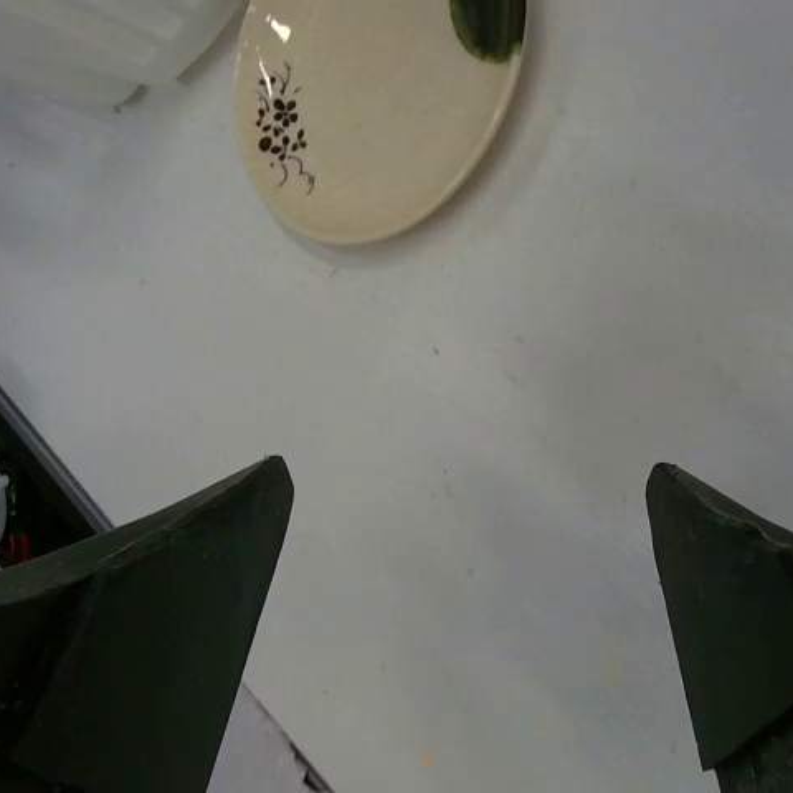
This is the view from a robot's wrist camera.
[request] How far is the round cream flower plate seen at column 379, row 108 laterally from where the fingertips are (cm)? Count right as positive.
[reply] -4.4
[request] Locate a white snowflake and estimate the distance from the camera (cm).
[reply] not in frame
